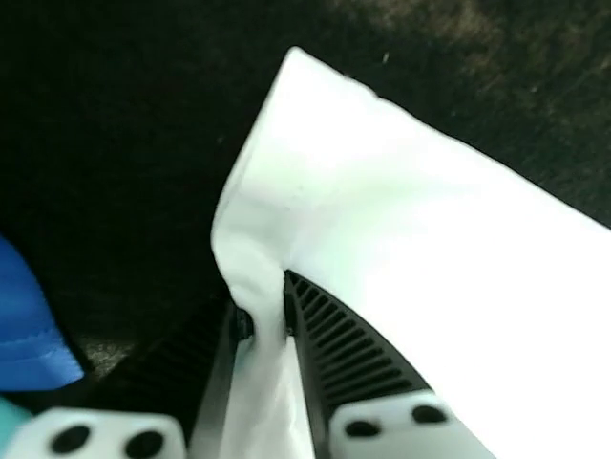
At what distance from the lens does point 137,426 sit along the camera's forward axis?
0.238 feet

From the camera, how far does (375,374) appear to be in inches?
3.51

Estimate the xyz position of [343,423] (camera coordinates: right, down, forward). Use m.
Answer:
(0.008, 0.035, 0.075)

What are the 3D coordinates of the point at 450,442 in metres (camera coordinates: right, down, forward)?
(0.025, 0.036, 0.071)

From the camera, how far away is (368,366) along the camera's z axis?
9.1cm

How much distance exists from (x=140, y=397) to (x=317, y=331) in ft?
0.130

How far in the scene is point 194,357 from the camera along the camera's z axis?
9.4cm

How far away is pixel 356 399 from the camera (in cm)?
8.3

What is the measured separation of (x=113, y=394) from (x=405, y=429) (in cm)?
5.4

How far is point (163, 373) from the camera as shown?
90mm

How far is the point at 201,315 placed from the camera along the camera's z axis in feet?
0.353

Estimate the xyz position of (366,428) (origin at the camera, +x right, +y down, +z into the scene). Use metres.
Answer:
(0.012, 0.036, 0.076)

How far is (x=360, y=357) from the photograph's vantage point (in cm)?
9.4

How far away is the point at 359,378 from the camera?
8.8 cm
